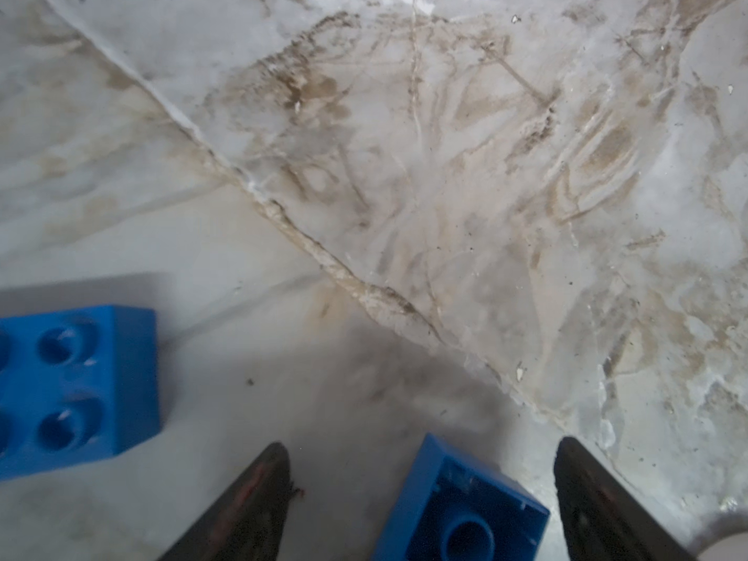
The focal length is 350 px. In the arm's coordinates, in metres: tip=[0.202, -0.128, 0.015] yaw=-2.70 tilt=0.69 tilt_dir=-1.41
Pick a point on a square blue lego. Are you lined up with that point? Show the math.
Square blue lego: pixel (41, 387)
Going straight down, the gripper lands at: (418, 469)
Gap right in the image ≈ -0.084 m
Gap up in the image ≈ 0.023 m
Image right, in the arm's axes = (cos(yaw), sin(yaw)) = (cos(-2.70), sin(-2.70)) = (-0.904, -0.427)
Image up, in the arm's axes = (-sin(yaw), cos(yaw)) = (0.427, -0.904)
Move = gap right * image right + gap up * image up = -0.084 * (-0.904, -0.427) + 0.023 * (0.427, -0.904) = (0.086, 0.015) m
Target = tip + move = (0.202, -0.128) + (0.086, 0.015) = (0.288, -0.113) m
Length of the move = sqrt(0.086^2 + 0.015^2) = 0.087 m
Lined up (within 0.02 m)? 0.087 >= 0.02, so no
